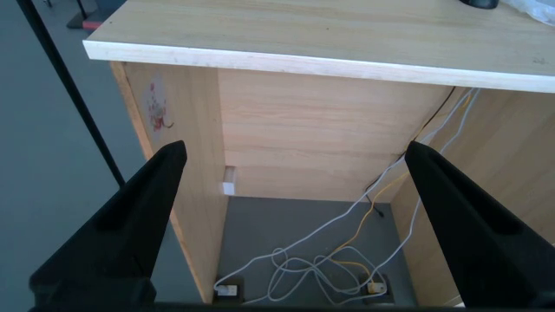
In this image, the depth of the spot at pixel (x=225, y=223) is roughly 118.8 centimetres.
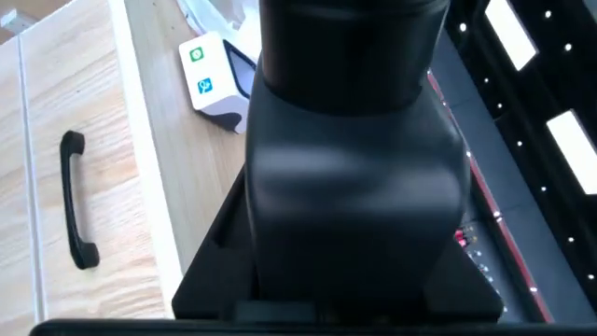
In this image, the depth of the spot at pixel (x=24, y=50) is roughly 37.2 centimetres.
